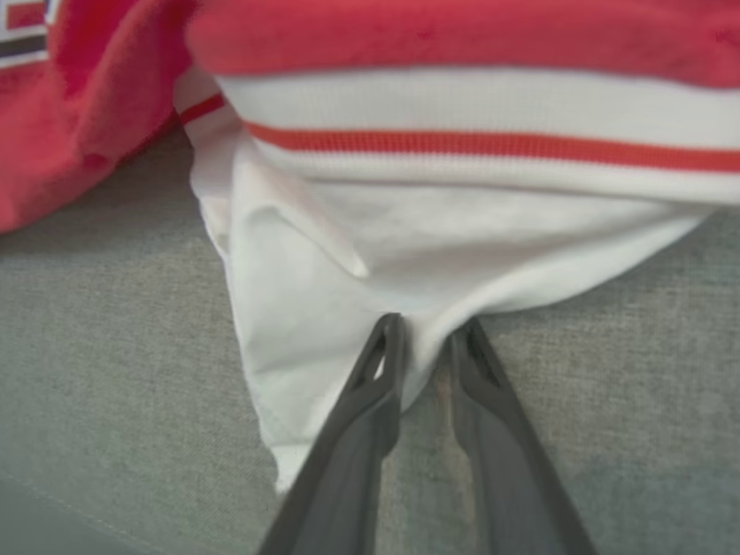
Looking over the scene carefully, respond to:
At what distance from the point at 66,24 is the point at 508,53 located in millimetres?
96

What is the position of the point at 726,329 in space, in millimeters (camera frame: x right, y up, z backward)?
(68, -10, -77)

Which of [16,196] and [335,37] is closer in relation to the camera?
[335,37]

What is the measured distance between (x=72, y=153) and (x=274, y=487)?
0.320ft

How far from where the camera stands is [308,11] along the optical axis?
6.0cm

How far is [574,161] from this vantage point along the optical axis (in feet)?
0.201

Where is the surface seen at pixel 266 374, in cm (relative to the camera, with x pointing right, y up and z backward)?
(-2.5, -2.4, -10.9)

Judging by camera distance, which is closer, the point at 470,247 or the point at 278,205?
the point at 470,247

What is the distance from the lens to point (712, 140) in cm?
5.7

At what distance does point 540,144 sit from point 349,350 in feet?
0.202

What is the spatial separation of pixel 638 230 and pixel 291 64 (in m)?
0.061

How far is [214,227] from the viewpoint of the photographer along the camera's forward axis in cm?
12.0

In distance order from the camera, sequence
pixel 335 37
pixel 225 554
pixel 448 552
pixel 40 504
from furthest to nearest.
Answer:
pixel 40 504, pixel 225 554, pixel 448 552, pixel 335 37

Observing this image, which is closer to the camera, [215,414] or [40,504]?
[215,414]

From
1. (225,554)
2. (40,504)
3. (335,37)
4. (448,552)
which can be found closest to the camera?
(335,37)

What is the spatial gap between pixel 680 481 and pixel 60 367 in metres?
0.193

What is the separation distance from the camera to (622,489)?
0.081 meters

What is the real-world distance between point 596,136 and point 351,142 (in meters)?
0.036

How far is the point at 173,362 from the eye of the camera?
0.139 m

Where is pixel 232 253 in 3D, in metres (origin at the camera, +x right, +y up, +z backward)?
(-0.032, 0.006, -0.106)

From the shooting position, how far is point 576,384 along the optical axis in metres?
0.087

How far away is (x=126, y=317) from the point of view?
0.152 m

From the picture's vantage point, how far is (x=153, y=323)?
0.145 m
